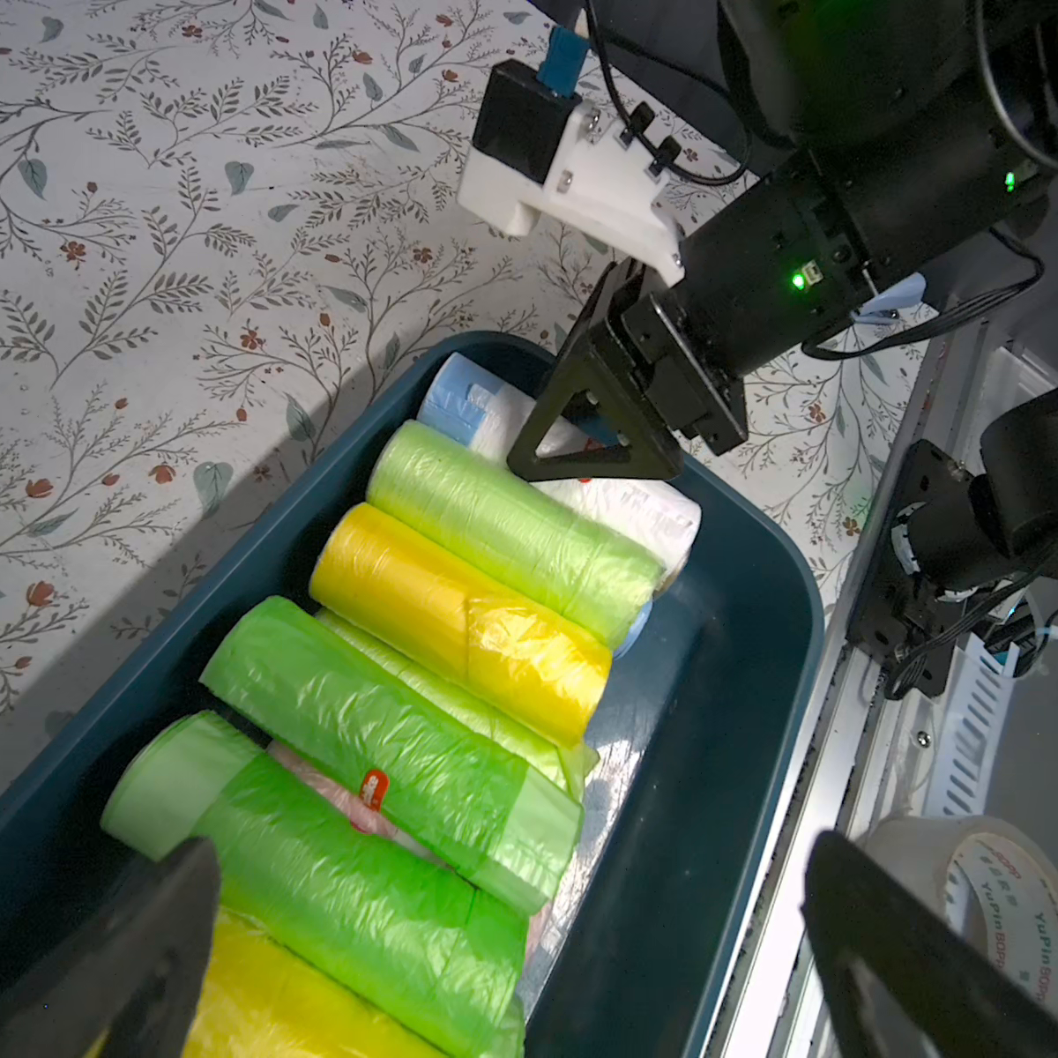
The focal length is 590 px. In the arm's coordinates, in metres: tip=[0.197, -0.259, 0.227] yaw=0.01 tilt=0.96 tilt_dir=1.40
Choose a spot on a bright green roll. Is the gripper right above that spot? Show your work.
Bright green roll: at (386, 877)
Spot straight below the gripper: (411, 853)
Error right in the picture ~ -0.008 m
Error up in the picture ~ -0.007 m
Picture right, in the arm's axes = (cos(yaw), sin(yaw)) = (cos(0.01), sin(0.01)) = (1.000, 0.010)
Picture up, in the arm's axes = (-sin(yaw), cos(yaw)) = (-0.010, 1.000)
Move = error right * picture right + error up * picture up = -0.008 * (1.000, 0.010) + (-0.007) * (-0.010, 1.000) = (-0.008, -0.007) m
Target = tip + move = (0.197, -0.259) + (-0.008, -0.007) = (0.189, -0.266) m
Length of the move = sqrt((-0.008)**2 + (-0.007)**2) = 0.011 m
Lined up (within 0.02 m)? 0.011 < 0.02, so yes
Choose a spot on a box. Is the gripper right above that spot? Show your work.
Box: at (714, 732)
Spot straight below the gripper: (411, 853)
Error right in the picture ~ 0.164 m
Error up in the picture ~ 0.052 m
Picture right, in the arm's axes = (cos(yaw), sin(yaw)) = (cos(0.01), sin(0.01)) = (1.000, 0.010)
Picture up, in the arm's axes = (-sin(yaw), cos(yaw)) = (-0.010, 1.000)
Move = error right * picture right + error up * picture up = 0.164 * (1.000, 0.010) + 0.052 * (-0.010, 1.000) = (0.163, 0.054) m
Target = tip + move = (0.197, -0.259) + (0.163, 0.054) = (0.360, -0.205) m
Length of the move = sqrt(0.163**2 + 0.054**2) = 0.172 m
Lined up (within 0.02 m)? 0.172 >= 0.02, so no
